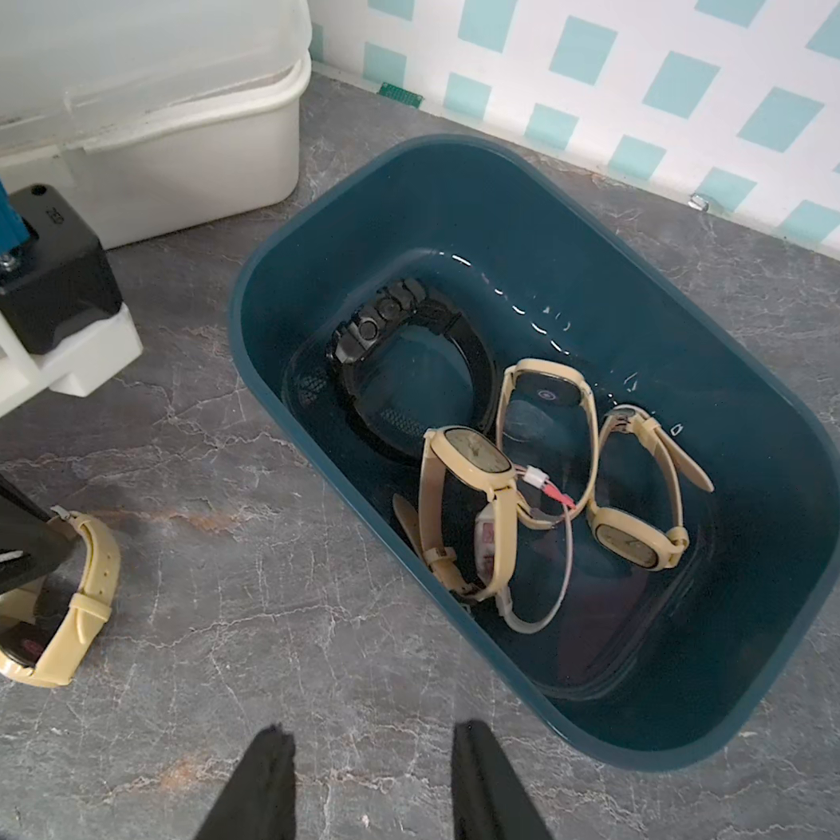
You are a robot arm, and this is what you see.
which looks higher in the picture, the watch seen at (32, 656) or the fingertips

The watch seen at (32, 656) is higher in the picture.

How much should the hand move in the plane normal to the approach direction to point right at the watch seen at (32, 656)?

You'd move 5.4 inches to the left and 2.9 inches down.

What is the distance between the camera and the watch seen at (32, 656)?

Maybe 8.5 inches.

